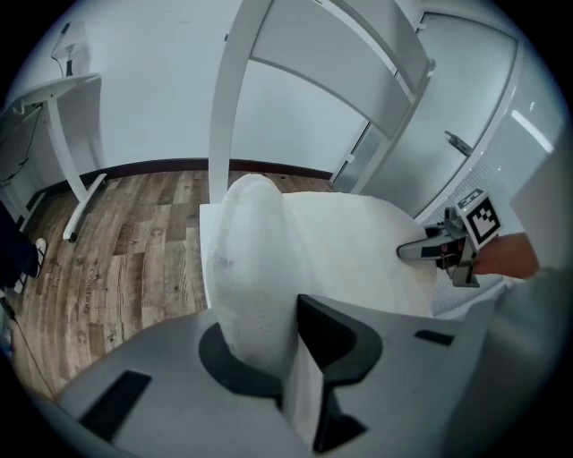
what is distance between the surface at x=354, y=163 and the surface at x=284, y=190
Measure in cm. 92.1 centimeters
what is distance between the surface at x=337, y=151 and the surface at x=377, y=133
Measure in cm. 45.6 centimeters
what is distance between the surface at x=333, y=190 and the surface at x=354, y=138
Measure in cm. 63.5 centimeters
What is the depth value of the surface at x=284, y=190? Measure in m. 1.119 meters
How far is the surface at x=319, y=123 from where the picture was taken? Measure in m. 1.005 meters
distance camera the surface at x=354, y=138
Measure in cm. 121.8 centimeters
